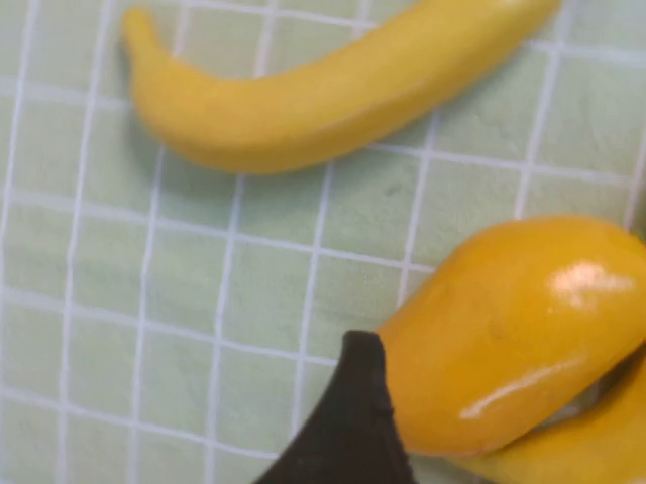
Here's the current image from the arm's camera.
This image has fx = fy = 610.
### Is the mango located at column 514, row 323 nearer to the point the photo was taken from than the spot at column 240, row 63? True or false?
True

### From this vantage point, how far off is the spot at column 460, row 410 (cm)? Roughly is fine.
20

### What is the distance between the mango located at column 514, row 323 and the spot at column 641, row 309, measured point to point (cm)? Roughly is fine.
4

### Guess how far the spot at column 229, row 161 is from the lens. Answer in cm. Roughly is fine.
25

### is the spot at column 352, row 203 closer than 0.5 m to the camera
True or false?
True

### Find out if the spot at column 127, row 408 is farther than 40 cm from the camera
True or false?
False

